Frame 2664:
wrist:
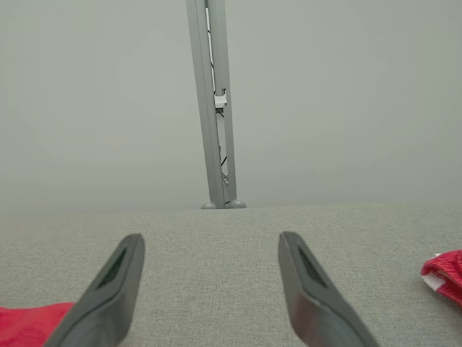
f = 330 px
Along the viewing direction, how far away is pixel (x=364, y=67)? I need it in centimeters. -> 71.2
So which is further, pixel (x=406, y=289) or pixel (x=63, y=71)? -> pixel (x=63, y=71)
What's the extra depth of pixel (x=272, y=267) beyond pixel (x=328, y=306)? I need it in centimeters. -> 28.1
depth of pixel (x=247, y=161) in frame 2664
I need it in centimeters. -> 79.7
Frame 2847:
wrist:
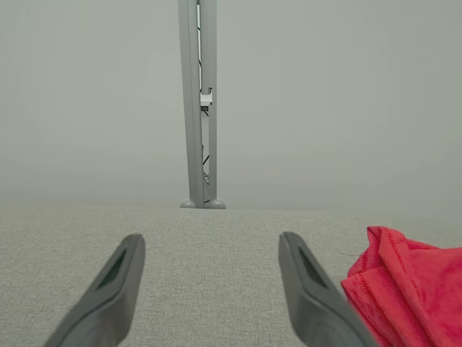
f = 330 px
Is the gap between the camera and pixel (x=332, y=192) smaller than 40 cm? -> no
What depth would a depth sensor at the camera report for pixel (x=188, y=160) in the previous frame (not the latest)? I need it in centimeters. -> 79.7
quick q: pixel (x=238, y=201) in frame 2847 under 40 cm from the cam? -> no
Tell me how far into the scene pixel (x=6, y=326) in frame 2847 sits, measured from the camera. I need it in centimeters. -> 26.9
